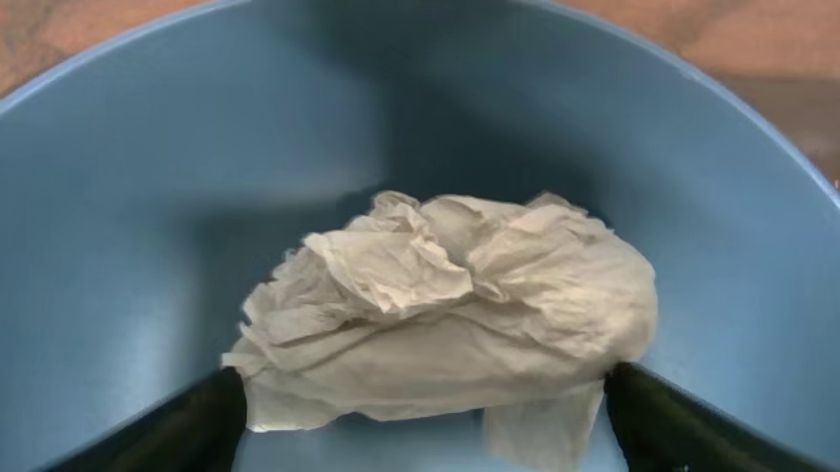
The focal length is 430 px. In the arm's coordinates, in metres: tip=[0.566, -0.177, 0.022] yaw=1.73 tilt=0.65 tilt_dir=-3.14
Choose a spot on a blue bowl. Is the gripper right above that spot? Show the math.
Blue bowl: at (162, 148)
Where the gripper would land: (418, 387)
Gap right in the image ≈ -0.056 m
Gap up in the image ≈ 0.049 m
Image right, in the arm's axes = (cos(yaw), sin(yaw)) = (cos(1.73), sin(1.73)) = (-0.159, 0.987)
Image up, in the arm's axes = (-sin(yaw), cos(yaw)) = (-0.987, -0.159)
Move = gap right × image right + gap up × image up = -0.056 × (-0.159, 0.987) + 0.049 × (-0.987, -0.159) = (-0.039, -0.063) m
New position = tip + move = (0.566, -0.177) + (-0.039, -0.063) = (0.527, -0.240) m
Distance to move = √((-0.039)² + (-0.063)²) = 0.074 m
Lined up (within 0.02 m)? 0.074 ≥ 0.02, so no
